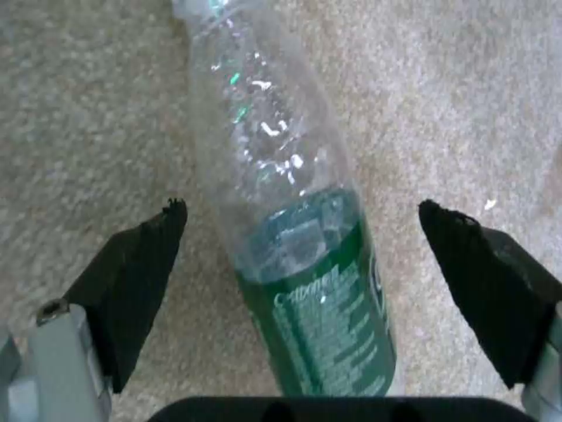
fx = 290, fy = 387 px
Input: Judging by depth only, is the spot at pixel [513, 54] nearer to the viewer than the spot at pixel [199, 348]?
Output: no
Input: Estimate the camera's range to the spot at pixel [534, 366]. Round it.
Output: 8 centimetres
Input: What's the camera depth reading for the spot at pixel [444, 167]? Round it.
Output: 20 centimetres
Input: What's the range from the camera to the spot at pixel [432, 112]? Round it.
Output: 19 centimetres
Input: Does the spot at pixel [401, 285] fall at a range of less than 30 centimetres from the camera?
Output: yes
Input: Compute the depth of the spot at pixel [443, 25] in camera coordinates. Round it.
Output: 19 centimetres
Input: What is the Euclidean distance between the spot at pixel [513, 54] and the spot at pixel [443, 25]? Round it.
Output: 9 centimetres
